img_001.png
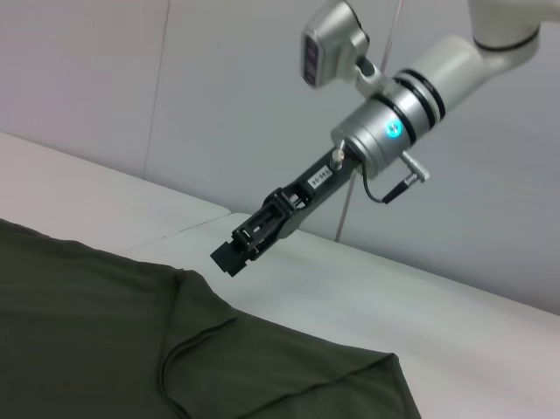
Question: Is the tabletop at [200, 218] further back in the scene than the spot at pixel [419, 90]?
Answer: Yes.

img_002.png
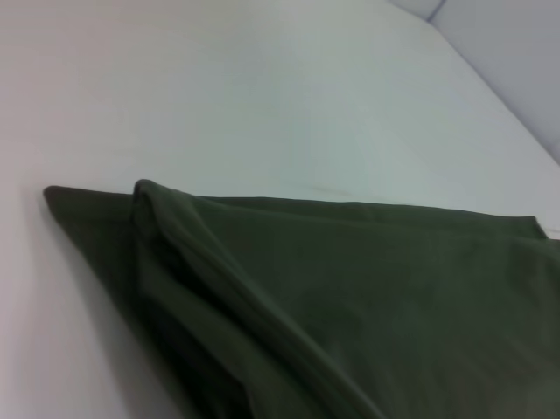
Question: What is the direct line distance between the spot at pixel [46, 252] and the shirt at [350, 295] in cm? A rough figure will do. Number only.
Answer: 17

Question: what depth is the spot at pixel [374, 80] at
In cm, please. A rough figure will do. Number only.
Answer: 64

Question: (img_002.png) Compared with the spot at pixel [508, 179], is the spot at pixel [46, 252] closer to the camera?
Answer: Yes.

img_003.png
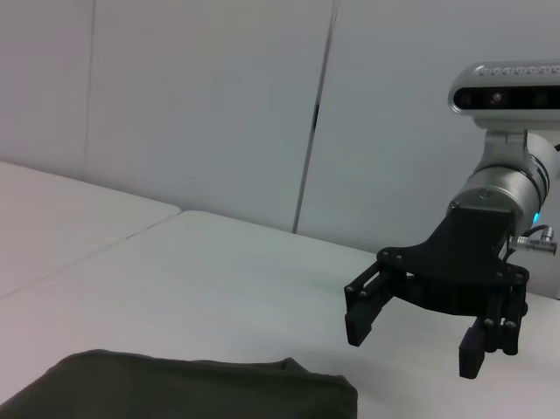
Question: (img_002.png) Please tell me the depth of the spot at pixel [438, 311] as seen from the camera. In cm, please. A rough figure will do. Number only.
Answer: 36

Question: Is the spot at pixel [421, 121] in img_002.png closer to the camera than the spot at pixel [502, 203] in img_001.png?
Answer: Yes.

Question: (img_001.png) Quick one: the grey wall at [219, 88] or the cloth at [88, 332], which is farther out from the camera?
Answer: grey wall

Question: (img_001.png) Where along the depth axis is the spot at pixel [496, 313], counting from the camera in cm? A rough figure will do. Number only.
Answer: 67

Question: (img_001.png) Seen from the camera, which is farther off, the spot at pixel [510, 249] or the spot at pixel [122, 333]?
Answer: spot at pixel [510, 249]

